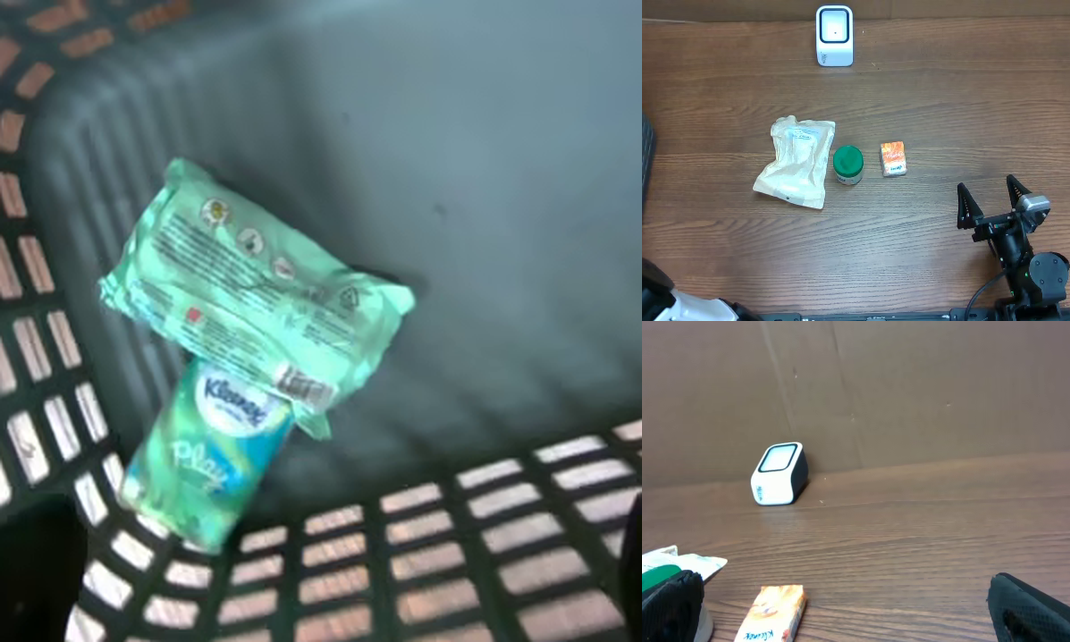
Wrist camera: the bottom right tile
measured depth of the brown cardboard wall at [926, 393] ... 566 mm
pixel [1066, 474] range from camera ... 479 mm
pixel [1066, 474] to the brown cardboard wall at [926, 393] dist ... 276 mm
